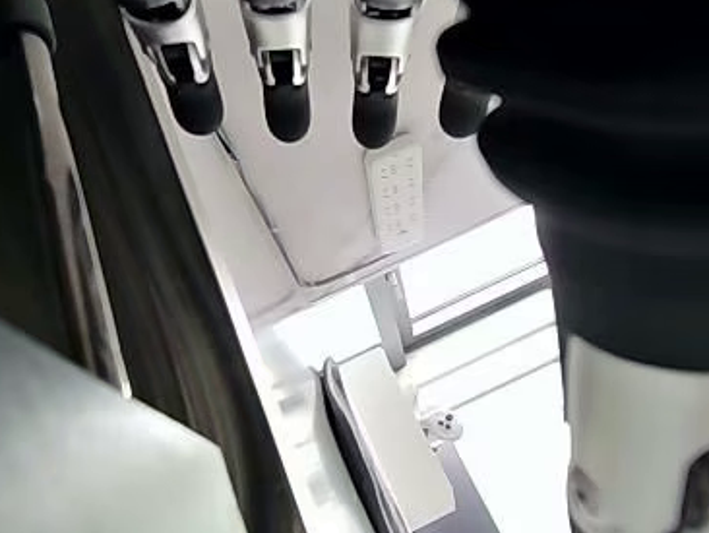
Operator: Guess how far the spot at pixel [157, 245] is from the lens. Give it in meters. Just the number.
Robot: 0.205
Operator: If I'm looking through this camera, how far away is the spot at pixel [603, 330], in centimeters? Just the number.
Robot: 6.6
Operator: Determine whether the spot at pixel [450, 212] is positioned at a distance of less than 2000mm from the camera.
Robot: Yep.
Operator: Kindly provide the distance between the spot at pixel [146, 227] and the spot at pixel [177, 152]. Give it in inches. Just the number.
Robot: 1.7
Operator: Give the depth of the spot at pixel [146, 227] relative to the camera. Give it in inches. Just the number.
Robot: 8.2
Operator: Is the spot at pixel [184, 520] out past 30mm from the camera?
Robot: Yep.
